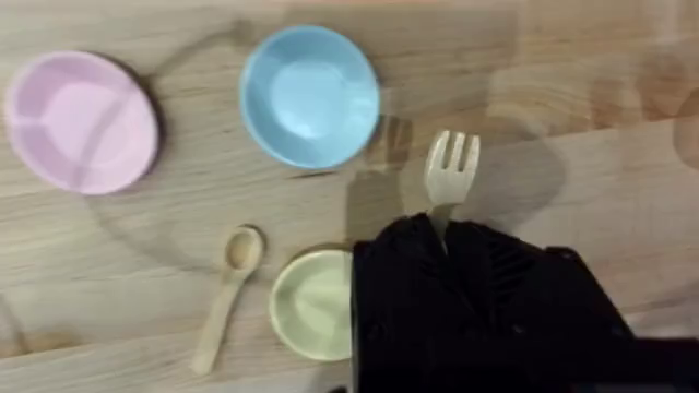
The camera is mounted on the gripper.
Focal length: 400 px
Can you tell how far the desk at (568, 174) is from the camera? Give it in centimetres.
26.1 centimeters
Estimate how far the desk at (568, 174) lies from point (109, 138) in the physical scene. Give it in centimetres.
28.5 centimeters
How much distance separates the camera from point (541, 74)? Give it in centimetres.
24.5 centimeters
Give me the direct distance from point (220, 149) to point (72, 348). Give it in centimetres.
17.1 centimeters
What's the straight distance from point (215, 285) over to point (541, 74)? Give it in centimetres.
24.6 centimeters
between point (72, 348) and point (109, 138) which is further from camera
point (72, 348)
